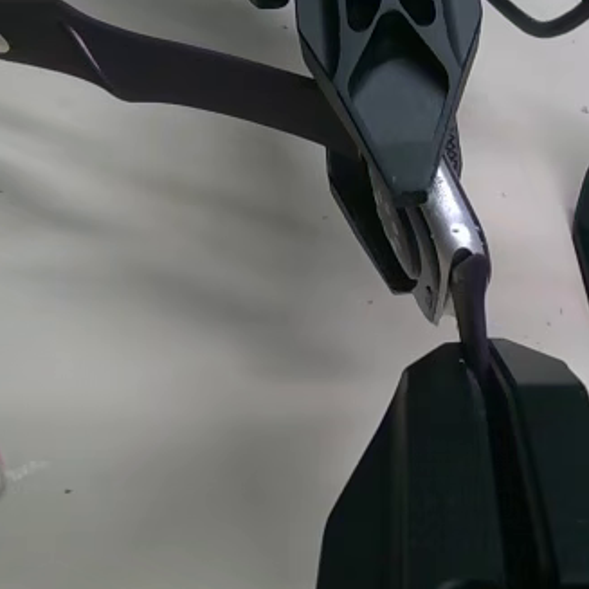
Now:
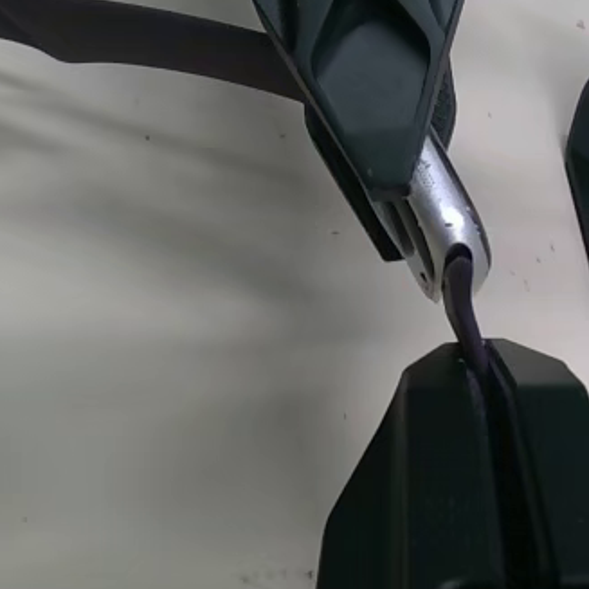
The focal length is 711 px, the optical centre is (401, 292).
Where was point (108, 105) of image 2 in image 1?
[182, 194]
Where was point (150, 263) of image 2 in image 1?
[218, 328]
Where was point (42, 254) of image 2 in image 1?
[133, 320]
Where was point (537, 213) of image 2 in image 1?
[547, 282]
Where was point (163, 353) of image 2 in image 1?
[231, 403]
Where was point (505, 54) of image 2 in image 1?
[516, 139]
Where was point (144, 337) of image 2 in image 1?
[216, 390]
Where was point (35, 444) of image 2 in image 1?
[132, 476]
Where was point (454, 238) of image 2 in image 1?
moved
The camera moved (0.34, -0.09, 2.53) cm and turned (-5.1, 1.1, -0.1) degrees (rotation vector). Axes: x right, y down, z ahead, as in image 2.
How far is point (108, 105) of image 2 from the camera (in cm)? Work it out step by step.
In image 1: (182, 194)
Lens distortion: small
Corrected for the turn = (182, 194) rotated by (5.1, -1.1, 0.1) degrees = (163, 127)
Disparity in x = 163 - 108 = 55 px
Pixels from centre = 163 - 401 = -238 px
Depth = (focal length * move right - pixels from centre * move ahead) / disparity = (711 * 0.34 - (-238) * 2.53) / 55 = (241.74 - (-602.14)) / 55 = 843.88 / 55 = 15.3 cm
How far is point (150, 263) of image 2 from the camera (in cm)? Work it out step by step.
In image 1: (218, 328)
Lens distortion: small
Corrected for the turn = (218, 328) rotated by (5.1, -1.1, 0.1) degrees = (203, 264)
Disparity in x = 203 - 150 = 53 px
Pixels from centre = 203 - 401 = -198 px
Depth = (focal length * move right - pixels from centre * move ahead) / disparity = (711 * 0.34 - (-198) * 2.53) / 53 = (241.74 - (-500.94)) / 53 = 742.68 / 53 = 14.0 cm
